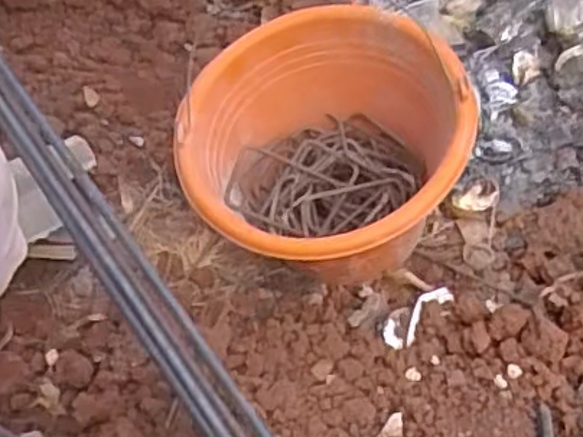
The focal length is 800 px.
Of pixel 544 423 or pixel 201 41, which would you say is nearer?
pixel 544 423

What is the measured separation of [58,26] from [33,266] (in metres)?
0.288

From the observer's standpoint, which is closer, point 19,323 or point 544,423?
point 544,423

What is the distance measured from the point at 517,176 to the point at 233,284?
0.313 m

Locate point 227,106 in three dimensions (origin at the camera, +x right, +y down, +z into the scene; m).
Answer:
(-0.058, -0.102, 0.734)

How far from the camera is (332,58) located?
75.3 centimetres

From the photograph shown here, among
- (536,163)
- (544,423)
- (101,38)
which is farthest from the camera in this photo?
(101,38)

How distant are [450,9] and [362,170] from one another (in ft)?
0.963

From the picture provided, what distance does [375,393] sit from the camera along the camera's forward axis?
2.242ft

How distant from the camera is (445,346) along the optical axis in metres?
0.705

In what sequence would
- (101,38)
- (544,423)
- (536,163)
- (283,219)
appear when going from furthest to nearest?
(101,38)
(536,163)
(283,219)
(544,423)

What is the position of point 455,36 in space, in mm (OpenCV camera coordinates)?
(179, -199, 874)

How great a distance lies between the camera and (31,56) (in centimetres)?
90.9

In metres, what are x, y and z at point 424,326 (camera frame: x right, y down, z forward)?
(0.121, 0.098, 0.723)

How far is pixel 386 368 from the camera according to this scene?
0.698 metres

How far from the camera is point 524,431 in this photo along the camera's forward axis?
62.6 cm

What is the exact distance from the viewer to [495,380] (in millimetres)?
665

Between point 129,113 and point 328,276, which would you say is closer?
point 328,276

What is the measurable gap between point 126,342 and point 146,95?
11.61 inches

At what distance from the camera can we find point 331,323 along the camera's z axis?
72.7 cm

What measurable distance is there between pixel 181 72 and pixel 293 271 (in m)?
0.277

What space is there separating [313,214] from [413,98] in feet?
0.470

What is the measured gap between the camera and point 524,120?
0.866 metres
